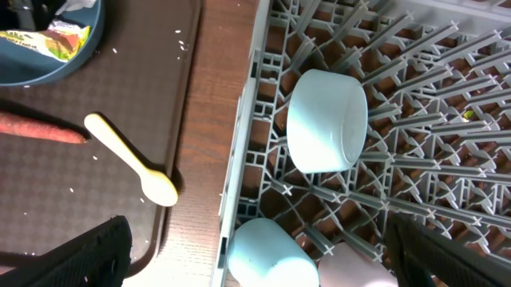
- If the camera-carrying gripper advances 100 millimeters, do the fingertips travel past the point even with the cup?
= No
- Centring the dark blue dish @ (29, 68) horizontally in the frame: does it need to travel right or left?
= right
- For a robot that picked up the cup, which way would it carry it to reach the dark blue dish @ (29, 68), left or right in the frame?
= left
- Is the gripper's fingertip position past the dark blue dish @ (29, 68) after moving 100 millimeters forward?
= No
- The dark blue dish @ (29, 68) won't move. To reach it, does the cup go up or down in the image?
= up
